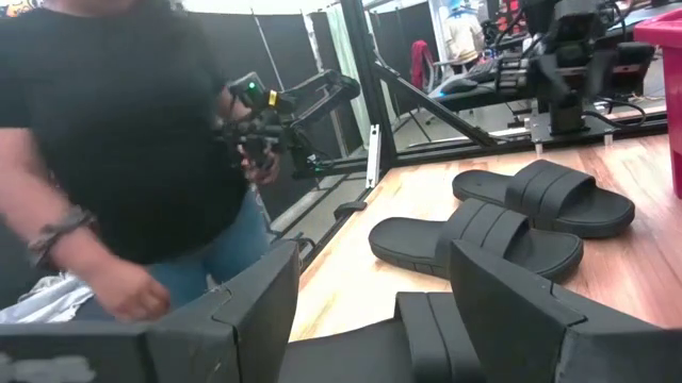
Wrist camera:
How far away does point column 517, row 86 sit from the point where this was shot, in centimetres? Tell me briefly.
Point column 517, row 86 sits about 51.8 cm away.
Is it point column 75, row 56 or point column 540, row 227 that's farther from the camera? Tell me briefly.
Point column 75, row 56, it's more distant.
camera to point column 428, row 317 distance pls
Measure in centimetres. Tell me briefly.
Point column 428, row 317 sits about 25.8 cm away.
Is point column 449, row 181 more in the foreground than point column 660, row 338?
No.
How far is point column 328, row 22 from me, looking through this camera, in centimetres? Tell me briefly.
About 362.9 cm.
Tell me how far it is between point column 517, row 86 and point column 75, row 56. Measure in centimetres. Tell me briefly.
That's roughly 66.9 cm.
